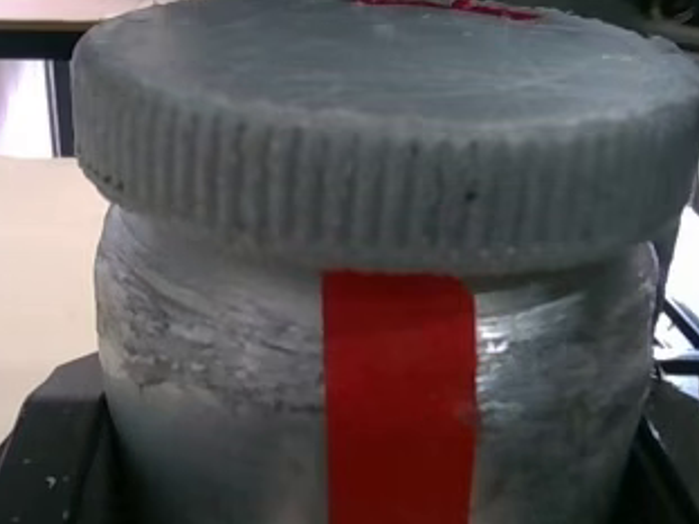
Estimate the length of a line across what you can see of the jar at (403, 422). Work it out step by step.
Real span ≈ 4.2 cm
Opposite edges: (113, 422), (637, 422)
Apparent span = 637 - 113 = 524 px
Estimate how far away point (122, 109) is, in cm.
6.2
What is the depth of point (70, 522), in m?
0.065
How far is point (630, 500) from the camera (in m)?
0.072
